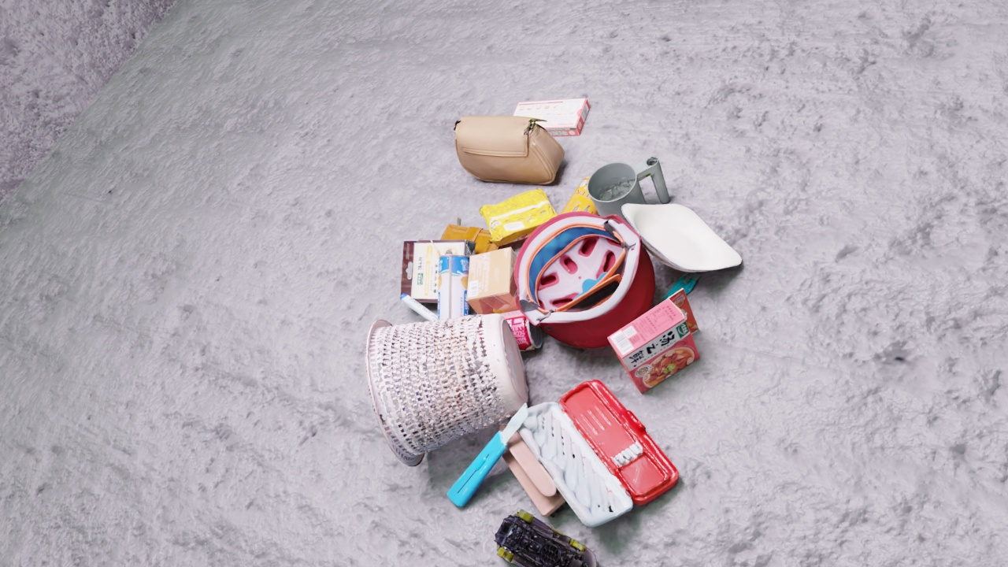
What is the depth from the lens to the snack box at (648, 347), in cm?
102.4
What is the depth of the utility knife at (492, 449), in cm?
103.7
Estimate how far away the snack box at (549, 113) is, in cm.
144.6
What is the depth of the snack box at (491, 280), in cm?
121.1
